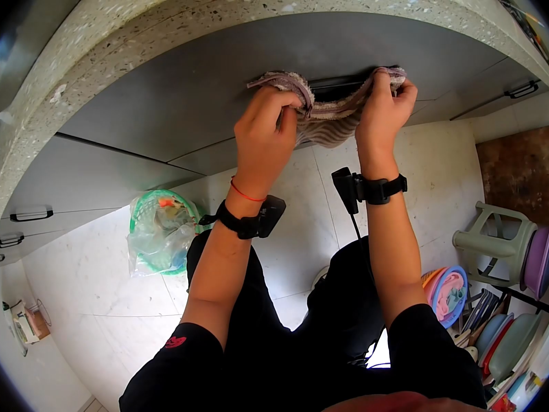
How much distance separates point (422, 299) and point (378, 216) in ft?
0.515

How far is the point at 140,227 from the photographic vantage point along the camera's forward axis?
600mm

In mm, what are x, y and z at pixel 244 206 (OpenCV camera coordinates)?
(-40, 0, 280)

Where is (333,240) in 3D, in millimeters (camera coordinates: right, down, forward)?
(241, 139, 826)

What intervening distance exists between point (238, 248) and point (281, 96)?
0.711ft

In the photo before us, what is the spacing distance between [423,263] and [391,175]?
0.837 metres

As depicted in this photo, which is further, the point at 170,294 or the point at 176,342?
the point at 170,294

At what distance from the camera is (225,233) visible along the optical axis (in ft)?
0.964

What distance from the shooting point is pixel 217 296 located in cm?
30.3

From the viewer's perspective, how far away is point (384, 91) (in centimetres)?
20.9

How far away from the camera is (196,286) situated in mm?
314

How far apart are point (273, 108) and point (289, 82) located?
0.130 feet

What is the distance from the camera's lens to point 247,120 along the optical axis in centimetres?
21.2

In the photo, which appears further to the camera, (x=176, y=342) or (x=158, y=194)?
(x=158, y=194)

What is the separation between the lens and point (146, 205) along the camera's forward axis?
2.018ft

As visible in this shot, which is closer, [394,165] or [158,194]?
[394,165]

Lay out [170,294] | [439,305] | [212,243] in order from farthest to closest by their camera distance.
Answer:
[170,294]
[439,305]
[212,243]

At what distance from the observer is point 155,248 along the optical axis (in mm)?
519

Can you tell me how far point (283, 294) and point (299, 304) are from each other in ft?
0.280

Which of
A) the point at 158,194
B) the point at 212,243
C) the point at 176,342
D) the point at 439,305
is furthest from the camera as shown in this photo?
the point at 439,305

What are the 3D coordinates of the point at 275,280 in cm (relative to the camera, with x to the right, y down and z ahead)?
(0.2, 30.6, 82.9)

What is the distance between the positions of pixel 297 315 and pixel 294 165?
25.10 inches

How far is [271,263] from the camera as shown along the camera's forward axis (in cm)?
82.7
